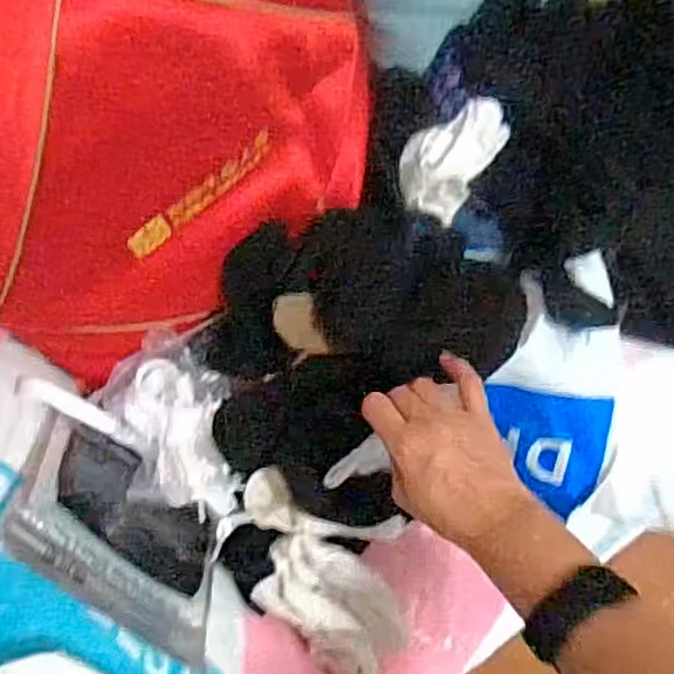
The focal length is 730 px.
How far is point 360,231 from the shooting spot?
2.000ft

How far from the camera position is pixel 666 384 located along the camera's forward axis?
0.664 m

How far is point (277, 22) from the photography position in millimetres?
467

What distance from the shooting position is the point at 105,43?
1.303 feet

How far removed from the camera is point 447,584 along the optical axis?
633 mm

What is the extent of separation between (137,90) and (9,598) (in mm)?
321

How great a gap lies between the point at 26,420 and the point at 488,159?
0.411 m

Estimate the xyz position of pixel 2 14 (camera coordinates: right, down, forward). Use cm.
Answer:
(-17.2, -16.2, 37.0)

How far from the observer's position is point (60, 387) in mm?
558

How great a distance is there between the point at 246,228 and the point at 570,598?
1.114 ft

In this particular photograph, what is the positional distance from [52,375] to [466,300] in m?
0.350

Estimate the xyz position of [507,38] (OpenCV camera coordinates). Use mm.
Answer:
(130, -233, 603)

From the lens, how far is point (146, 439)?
551mm

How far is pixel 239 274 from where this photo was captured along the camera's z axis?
57.7 cm

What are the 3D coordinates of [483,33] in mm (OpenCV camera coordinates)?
(111, -236, 600)

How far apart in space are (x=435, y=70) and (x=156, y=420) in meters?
0.356

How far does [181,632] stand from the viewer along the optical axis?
0.493 metres
